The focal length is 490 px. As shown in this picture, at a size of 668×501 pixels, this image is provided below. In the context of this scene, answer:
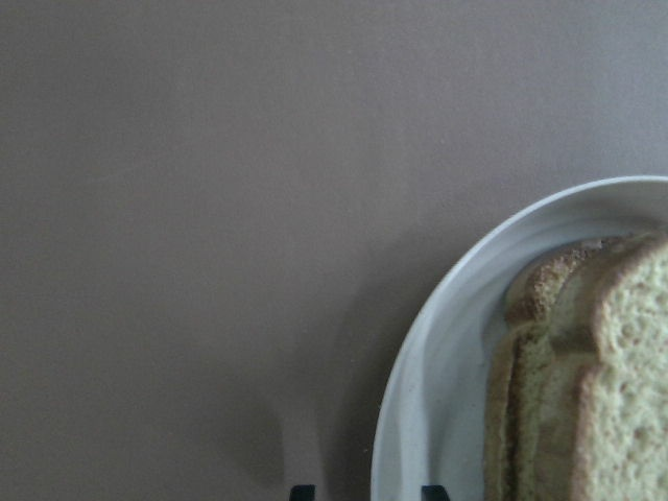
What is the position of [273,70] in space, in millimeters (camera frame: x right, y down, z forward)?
(-23, -68, 182)

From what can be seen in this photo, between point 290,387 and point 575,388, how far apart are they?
92 mm

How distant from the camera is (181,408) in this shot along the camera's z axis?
0.168 meters

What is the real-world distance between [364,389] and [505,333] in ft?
0.184

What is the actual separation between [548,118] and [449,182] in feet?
0.166

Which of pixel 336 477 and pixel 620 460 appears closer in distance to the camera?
pixel 620 460

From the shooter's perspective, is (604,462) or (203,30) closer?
(604,462)

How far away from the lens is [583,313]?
132 millimetres

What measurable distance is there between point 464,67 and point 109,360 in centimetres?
17.2

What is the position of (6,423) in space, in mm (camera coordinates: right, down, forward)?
(-109, 56, 160)

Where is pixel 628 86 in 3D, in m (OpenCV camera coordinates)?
(0.123, -0.070, 0.203)

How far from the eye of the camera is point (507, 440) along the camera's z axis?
0.531ft

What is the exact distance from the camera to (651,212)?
18.1cm

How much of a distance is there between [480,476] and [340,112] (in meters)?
0.145

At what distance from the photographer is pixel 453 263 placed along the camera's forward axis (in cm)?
18.5

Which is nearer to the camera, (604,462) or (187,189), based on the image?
(604,462)

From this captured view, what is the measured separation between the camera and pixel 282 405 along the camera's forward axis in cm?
17.3

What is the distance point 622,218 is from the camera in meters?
0.181

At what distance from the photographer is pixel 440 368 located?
17.5cm

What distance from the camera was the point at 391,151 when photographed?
0.609ft
